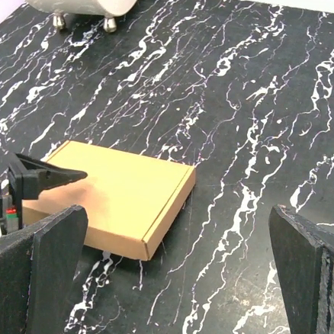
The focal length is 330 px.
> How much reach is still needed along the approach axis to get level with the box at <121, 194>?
15.0cm.
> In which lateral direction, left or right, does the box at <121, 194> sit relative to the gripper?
Left.
